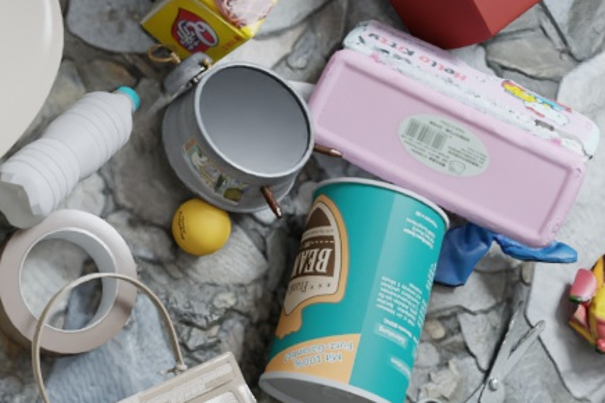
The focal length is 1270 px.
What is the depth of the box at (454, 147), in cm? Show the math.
Opposite edges: (320, 76), (577, 193)
True size ≈ 20.9 cm
Size in the image = √((577 - 320)² + (193 - 76)²) = 282 px
Distance = focal length · true size / size in the image = 1270 · 20.9 / 282 = 94.1 cm
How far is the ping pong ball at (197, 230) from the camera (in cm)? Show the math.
Opposite edges: (170, 227), (232, 227)
True size ≈ 4.2 cm
Size in the image = 232 - 170 = 62 px
Distance = focal length · true size / size in the image = 1270 · 4.2 / 62 = 86.0 cm
